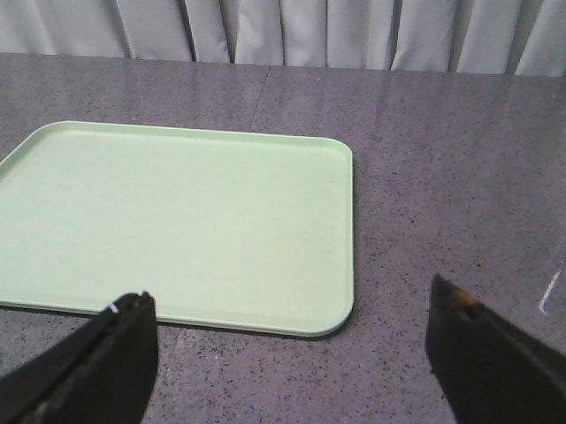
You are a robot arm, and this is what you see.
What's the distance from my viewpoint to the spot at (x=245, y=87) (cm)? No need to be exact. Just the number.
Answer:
64
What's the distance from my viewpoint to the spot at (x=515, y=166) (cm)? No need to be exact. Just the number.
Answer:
49
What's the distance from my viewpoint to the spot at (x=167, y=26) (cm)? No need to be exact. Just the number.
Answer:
70
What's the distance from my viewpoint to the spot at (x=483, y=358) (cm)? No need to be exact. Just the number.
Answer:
9
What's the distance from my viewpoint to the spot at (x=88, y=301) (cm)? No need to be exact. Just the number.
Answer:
34
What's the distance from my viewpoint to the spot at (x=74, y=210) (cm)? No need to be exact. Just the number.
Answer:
43
